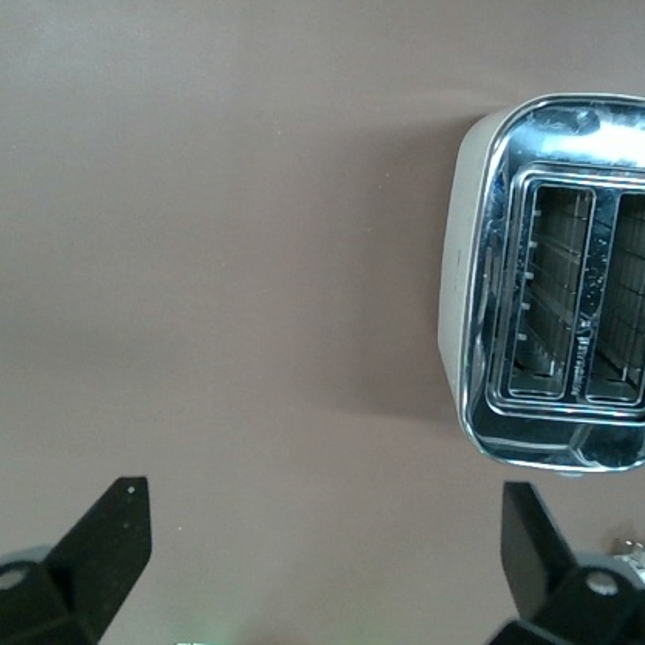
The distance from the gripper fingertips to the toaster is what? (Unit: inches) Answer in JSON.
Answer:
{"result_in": 10.5}
